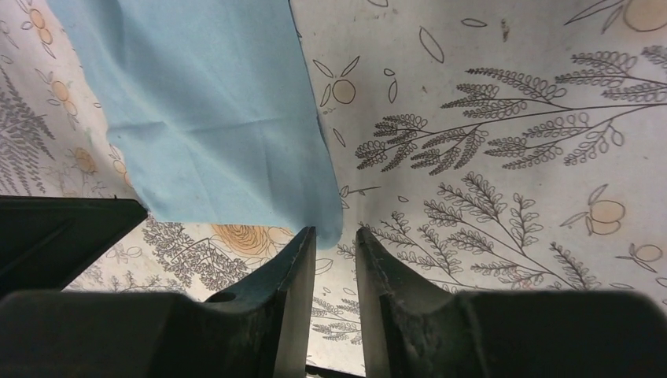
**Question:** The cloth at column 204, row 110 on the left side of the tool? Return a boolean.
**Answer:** true

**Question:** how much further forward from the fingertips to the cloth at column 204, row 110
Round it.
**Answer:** approximately 5 centimetres

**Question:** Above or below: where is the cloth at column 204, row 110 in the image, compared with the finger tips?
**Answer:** above

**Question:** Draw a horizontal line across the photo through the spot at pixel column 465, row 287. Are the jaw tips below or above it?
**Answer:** above

